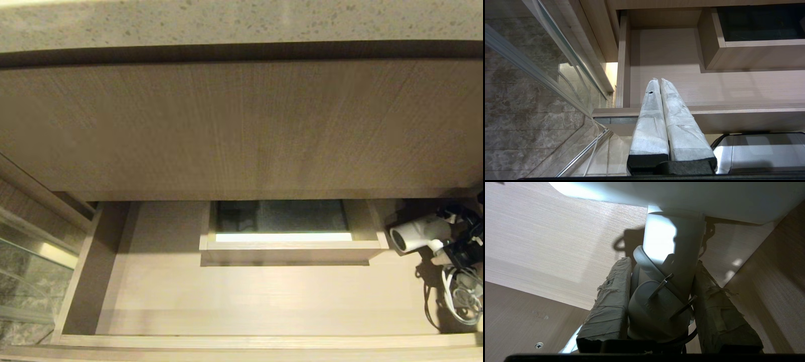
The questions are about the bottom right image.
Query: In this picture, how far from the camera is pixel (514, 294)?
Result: The camera's distance to pixel (514, 294) comes out to 23.5cm.
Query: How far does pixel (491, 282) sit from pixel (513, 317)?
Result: The direct distance between pixel (513, 317) and pixel (491, 282) works out to 6.7cm.
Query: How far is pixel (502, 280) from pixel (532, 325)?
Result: From pixel (502, 280) to pixel (532, 325) it is 8.4cm.
